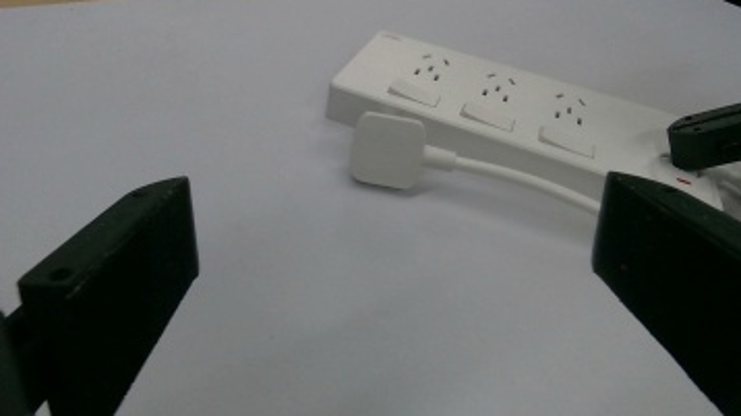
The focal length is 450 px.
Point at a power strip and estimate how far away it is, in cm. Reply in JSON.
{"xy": [522, 121], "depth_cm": 25.4}
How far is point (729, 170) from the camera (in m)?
0.27
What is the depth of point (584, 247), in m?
0.22
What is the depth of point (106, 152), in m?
0.24
